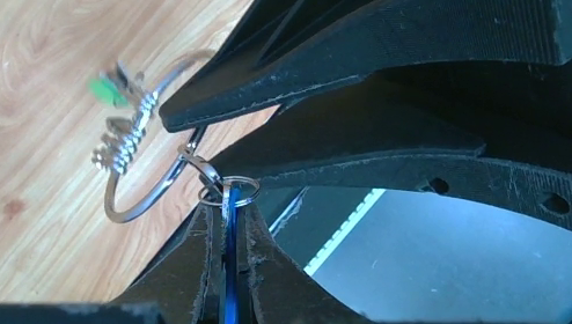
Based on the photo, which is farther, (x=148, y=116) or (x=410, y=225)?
(x=410, y=225)

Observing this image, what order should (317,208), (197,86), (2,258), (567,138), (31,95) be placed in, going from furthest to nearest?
(317,208), (2,258), (31,95), (197,86), (567,138)

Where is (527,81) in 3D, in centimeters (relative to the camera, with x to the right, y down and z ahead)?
(6.1, -2.1, 13.4)

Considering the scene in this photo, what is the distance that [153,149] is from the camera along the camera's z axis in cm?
38.8

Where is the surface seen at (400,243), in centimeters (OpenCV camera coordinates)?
(10.8, 7.8, 49.7)

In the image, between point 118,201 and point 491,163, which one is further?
point 118,201

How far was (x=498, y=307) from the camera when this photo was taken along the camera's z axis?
568 mm

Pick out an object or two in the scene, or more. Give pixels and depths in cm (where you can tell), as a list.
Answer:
- keyring (133, 216)
- small split ring (229, 186)
- green tag (107, 88): 36.1 cm

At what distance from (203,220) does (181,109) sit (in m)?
0.05

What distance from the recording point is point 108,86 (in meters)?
0.36

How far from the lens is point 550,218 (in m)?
0.14

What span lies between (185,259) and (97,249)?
0.34 m

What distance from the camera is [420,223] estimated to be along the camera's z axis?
0.50 metres

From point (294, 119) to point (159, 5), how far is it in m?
0.22

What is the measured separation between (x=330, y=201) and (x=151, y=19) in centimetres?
21.9

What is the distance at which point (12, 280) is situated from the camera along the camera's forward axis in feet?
1.25

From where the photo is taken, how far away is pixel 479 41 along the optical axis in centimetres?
11.2

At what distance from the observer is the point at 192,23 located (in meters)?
0.37
